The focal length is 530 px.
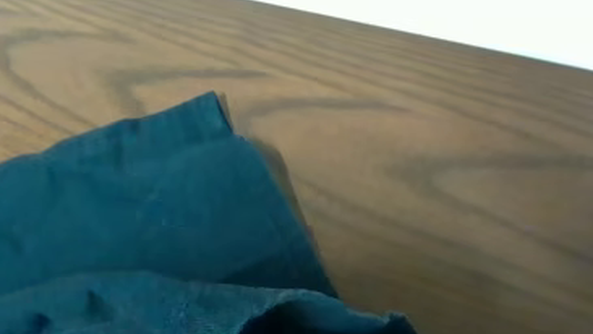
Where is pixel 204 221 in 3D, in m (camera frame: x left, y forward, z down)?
(0.051, 0.286, 0.030)

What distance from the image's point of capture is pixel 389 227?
0.28 meters

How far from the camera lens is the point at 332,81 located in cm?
34.0

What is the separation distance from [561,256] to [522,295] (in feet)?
0.10

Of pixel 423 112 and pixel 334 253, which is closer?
pixel 334 253

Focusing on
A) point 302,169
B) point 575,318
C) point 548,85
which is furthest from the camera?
point 548,85

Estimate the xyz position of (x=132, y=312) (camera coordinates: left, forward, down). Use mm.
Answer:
(82, 251, 73)

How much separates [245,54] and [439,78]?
0.12 metres

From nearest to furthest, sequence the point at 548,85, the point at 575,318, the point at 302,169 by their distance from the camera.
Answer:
the point at 575,318, the point at 302,169, the point at 548,85

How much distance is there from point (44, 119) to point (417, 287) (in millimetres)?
252

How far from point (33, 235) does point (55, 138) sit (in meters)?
0.07

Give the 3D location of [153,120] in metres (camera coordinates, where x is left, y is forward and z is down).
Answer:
(0.090, 0.324, -0.029)

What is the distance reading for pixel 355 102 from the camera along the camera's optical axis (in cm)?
33.0

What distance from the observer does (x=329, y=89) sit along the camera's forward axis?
336 mm

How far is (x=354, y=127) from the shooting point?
0.32 meters

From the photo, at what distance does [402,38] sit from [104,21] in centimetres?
21.1

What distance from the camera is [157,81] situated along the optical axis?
34.6cm

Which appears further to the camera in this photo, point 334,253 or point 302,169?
point 302,169

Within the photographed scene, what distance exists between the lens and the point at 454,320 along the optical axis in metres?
0.26

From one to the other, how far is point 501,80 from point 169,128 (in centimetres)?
19.9

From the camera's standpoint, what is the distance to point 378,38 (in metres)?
0.36

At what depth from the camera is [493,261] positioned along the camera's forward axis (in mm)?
273
